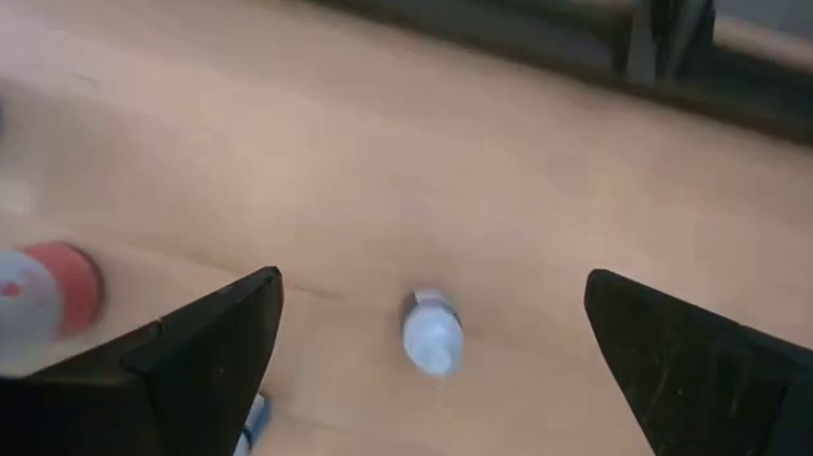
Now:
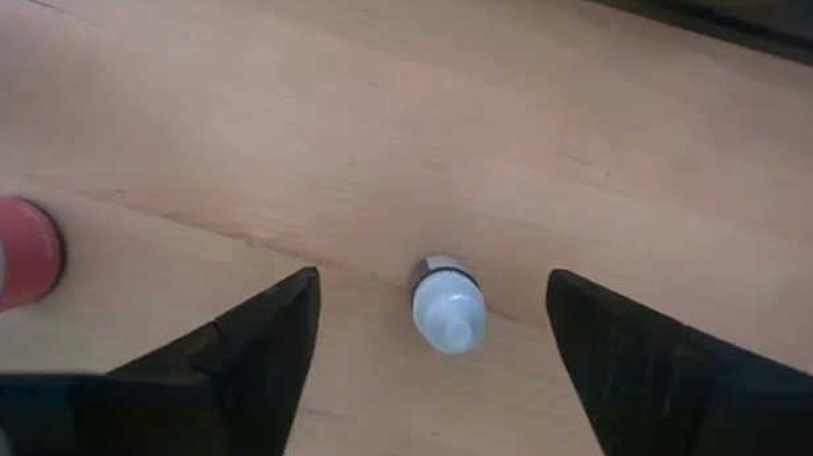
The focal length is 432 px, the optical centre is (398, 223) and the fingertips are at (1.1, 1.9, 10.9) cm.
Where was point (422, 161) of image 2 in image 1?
[408, 208]
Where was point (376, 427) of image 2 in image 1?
[371, 438]
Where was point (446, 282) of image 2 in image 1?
[430, 313]
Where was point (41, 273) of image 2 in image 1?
[80, 307]
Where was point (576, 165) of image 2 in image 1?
[540, 210]
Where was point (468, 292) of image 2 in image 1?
[448, 322]
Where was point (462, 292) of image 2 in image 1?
[443, 323]
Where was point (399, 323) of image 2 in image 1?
[391, 348]
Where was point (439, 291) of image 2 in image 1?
[424, 321]
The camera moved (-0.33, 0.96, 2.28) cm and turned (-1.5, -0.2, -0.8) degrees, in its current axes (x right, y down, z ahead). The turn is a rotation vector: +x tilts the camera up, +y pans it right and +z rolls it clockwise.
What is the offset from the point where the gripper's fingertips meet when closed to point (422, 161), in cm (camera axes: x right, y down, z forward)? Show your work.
Match in image 1: (408, 208)
Lens distortion: small
Corrected for the turn = (408, 208) rotated by (1.5, 0.2, 0.8) degrees = (410, 197)
Parallax in y = 197 − 161 = 36 px
Pixels from centre = 197 − 223 = -26 px
Depth = (focal length × move down − pixels from centre × move ahead) / parallax = (432 × 0.96 − (-26) × 2.28) / 36 = (414.72 − (-59.28)) / 36 = 474 / 36 = 13.2 cm
Right of the camera = (x − centre x) × depth / focal length = (422 − 398) × 13.2 / 432 = 0.7 cm
Down from the camera = (y − centre y) × depth / focal length = (161 − 223) × 13.2 / 432 = -1.9 cm
From the fingertips = (right, down, depth) − fingertips = (0.7, -1.9, 13.2) − (1.1, 1.9, 10.9) = (-0.4, -3.8, 2.3) cm
Between the fingers? no
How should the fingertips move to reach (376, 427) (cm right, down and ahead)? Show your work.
Match in image 1: (371, 438)
Lens distortion: small
Corrected for the turn = (371, 438) rotated by (1.5, 0.2, 0.8) degrees = (370, 424)
Parallax in x = 370 − 376 = -6 px, too small to triangulate
Depth by eye ≈ 13.9 cm
Right of the camera = (x − centre x) × depth / focal length = (376 − 398) × 13.9 / 432 = -0.7 cm
Down from the camera = (y − centre y) × depth / focal length = (427 − 223) × 13.9 / 432 = 6.6 cm
From the fingertips = (right, down, depth) − fingertips = (-0.7, 6.6, 13.9) − (1.1, 1.9, 10.9) = (-1.8, 4.7, 3.0) cm
Between the fingers? no
